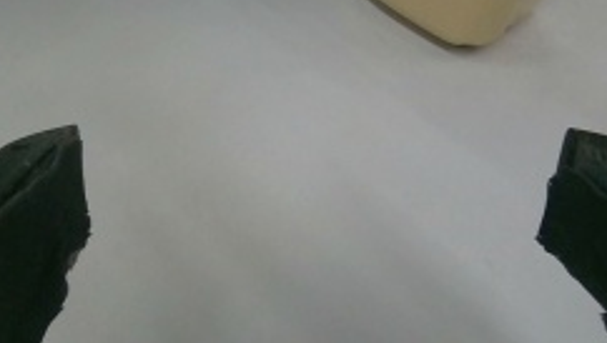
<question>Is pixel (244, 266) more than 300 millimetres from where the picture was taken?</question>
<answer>no</answer>
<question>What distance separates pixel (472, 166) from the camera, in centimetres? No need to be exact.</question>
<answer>Depth: 24 centimetres.</answer>
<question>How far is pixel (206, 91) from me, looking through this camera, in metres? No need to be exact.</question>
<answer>The camera is 0.24 metres from pixel (206, 91).</answer>
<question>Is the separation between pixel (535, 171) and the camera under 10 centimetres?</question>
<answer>no</answer>
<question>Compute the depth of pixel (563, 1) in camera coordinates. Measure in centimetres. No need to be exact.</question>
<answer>Depth: 32 centimetres.</answer>
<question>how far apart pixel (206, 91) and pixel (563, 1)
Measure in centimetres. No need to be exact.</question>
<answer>Around 22 centimetres, point to point.</answer>
